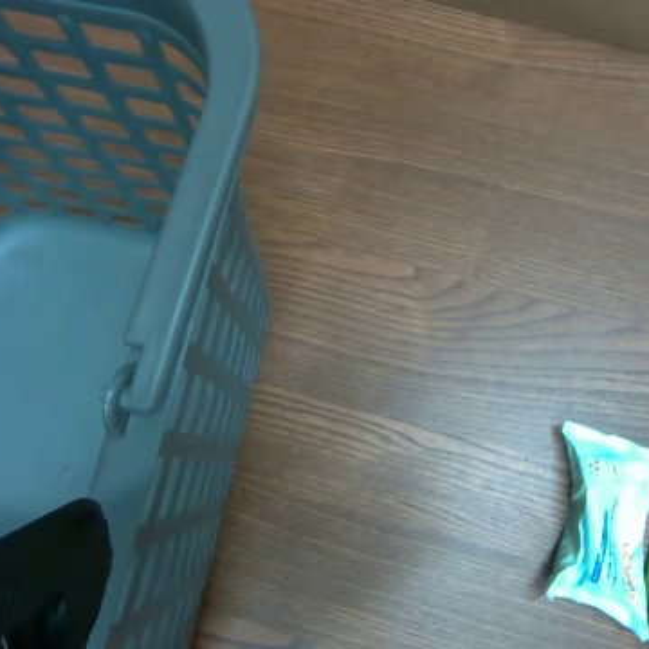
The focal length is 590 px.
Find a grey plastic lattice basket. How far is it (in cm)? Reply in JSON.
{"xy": [49, 294], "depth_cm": 45.5}
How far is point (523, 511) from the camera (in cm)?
43.1
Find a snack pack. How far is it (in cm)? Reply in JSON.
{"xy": [626, 471], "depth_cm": 41.5}
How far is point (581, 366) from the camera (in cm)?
45.9
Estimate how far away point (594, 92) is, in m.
0.520
